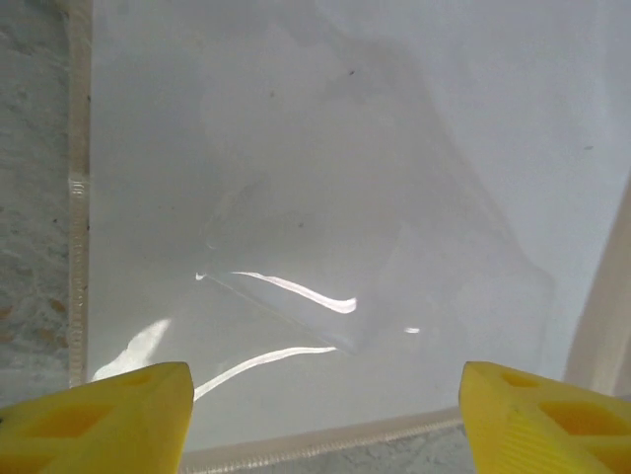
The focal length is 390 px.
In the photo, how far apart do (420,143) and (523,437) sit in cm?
9.5

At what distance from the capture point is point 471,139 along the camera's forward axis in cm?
14.1

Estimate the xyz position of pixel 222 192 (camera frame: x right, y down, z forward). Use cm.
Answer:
(-2.9, -1.3, 11.3)

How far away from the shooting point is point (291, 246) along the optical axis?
0.125 metres

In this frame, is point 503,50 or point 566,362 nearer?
point 503,50

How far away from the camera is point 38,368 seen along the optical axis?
106mm

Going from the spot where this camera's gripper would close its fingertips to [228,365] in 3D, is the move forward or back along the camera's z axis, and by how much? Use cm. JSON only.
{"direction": "forward", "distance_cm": 3.4}

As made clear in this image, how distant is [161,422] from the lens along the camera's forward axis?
0.078 m

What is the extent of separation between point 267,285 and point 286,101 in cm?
5.7

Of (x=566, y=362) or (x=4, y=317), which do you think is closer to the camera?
(x=4, y=317)

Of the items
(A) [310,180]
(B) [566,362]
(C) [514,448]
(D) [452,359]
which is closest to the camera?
(C) [514,448]

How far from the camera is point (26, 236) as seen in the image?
9.7 cm

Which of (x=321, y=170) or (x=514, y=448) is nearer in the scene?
(x=514, y=448)

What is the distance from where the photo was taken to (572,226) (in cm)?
17.4

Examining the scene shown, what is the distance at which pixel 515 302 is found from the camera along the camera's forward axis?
172 millimetres

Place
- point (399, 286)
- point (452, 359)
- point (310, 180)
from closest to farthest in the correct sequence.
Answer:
point (310, 180) < point (399, 286) < point (452, 359)

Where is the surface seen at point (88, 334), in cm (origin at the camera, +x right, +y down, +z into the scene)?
(-6.6, 2.7, 10.8)

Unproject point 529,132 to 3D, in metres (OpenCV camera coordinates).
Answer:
(0.082, -0.041, 0.151)

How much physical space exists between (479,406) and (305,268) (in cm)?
6.6

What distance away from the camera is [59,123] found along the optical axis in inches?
3.70

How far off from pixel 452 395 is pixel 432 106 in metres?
0.123

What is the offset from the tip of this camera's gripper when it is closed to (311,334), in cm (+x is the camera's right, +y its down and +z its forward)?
(-0.5, -0.1, 4.3)

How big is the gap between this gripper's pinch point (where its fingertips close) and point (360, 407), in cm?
6.9

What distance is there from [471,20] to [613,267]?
0.479ft

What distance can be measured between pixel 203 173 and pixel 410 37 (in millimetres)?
78

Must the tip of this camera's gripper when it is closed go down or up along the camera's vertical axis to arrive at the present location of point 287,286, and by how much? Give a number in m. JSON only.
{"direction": "up", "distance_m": 0.019}

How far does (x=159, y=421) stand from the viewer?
3.04 inches
